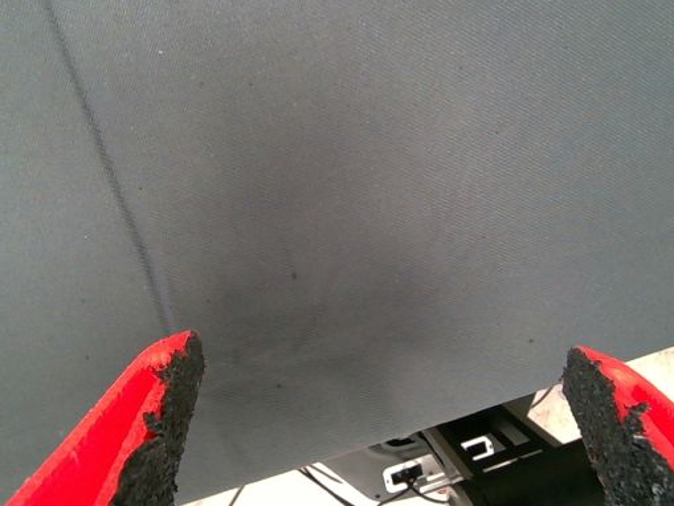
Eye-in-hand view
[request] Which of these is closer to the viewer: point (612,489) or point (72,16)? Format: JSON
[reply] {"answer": "point (612,489)"}
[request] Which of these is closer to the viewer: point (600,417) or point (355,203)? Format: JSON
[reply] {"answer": "point (600,417)"}
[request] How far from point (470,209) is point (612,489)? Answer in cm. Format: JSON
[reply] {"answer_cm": 12.2}
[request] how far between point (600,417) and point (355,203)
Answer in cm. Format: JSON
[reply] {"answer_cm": 11.3}
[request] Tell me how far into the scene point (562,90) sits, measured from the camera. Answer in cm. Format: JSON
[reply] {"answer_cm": 18.4}
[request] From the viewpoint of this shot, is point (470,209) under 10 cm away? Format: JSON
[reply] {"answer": false}
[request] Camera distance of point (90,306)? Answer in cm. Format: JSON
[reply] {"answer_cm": 17.5}
